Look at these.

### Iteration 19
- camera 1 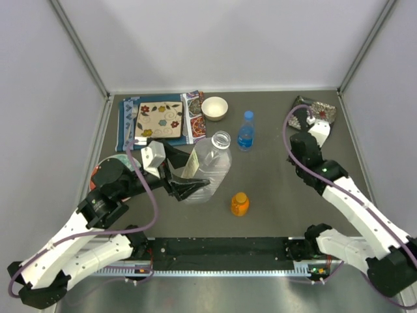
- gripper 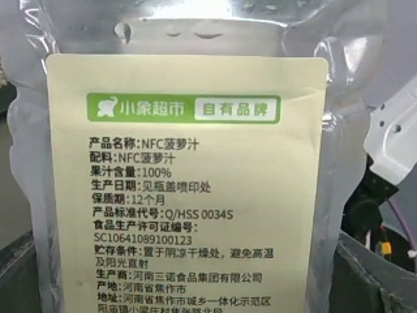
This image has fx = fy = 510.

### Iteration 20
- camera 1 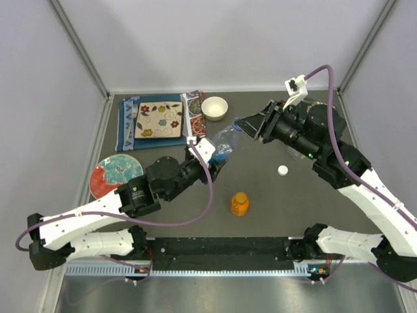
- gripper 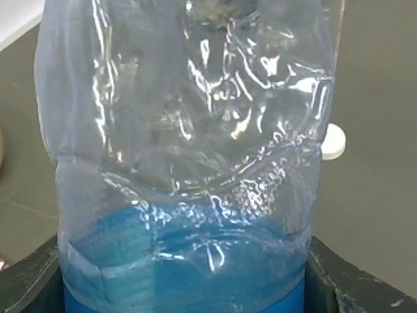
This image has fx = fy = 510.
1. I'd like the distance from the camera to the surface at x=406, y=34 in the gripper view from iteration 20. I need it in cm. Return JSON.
{"answer_cm": 62.7}
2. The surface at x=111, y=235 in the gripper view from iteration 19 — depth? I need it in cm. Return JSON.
{"answer_cm": 10.0}
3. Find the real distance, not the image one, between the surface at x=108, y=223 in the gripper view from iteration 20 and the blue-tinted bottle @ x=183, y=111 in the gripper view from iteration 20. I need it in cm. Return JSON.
{"answer_cm": 2.2}
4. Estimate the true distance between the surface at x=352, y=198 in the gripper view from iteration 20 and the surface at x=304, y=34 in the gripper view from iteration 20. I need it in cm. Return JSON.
{"answer_cm": 43.7}
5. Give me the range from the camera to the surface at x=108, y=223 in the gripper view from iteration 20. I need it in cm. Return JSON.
{"answer_cm": 8.4}
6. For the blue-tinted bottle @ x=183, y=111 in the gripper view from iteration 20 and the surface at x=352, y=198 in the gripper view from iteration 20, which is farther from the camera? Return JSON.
{"answer": "surface at x=352, y=198 in the gripper view from iteration 20"}
